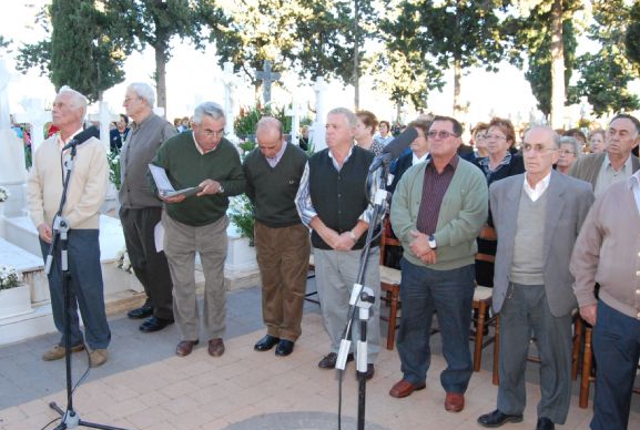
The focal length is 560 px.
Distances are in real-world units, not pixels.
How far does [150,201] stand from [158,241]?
342 millimetres

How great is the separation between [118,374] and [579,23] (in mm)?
19831

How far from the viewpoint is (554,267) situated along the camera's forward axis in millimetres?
3091

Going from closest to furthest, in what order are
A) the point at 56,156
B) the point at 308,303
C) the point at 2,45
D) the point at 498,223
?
1. the point at 498,223
2. the point at 56,156
3. the point at 308,303
4. the point at 2,45

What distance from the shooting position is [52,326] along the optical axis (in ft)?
15.3

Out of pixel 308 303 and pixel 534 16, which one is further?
pixel 534 16

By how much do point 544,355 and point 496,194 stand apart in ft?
3.17

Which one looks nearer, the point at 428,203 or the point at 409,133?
the point at 409,133

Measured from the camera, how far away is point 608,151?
4.14m

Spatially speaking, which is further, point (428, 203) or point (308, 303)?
point (308, 303)

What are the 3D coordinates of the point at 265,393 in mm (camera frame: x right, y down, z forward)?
(-361, 1190, 3712)

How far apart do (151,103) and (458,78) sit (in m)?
22.0

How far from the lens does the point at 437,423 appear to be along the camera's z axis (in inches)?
133

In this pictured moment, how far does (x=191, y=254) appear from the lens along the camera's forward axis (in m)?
4.32

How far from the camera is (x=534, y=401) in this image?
147 inches

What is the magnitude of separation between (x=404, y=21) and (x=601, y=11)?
7437mm

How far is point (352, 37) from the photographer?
31580 mm

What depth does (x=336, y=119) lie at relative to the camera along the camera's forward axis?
3809 mm

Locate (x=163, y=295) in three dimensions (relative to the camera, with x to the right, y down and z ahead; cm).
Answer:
(-135, 69, 482)

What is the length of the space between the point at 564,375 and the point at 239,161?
8.54 ft

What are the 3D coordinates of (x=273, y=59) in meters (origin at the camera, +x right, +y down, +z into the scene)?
(-2.59, -8.66, 31.18)

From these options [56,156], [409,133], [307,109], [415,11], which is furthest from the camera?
[415,11]

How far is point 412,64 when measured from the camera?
107ft
